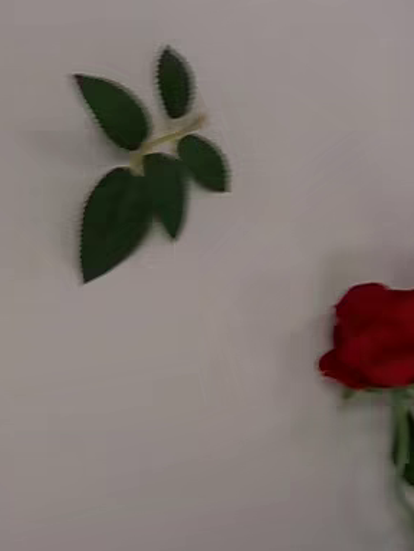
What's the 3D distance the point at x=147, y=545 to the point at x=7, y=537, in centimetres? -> 7.9
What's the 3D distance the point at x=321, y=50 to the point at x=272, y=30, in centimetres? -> 4.0
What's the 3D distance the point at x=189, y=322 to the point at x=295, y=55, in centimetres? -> 22.1
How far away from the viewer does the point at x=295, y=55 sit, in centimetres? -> 43.3
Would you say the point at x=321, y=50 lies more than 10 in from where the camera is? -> yes
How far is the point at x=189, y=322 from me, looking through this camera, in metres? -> 0.357
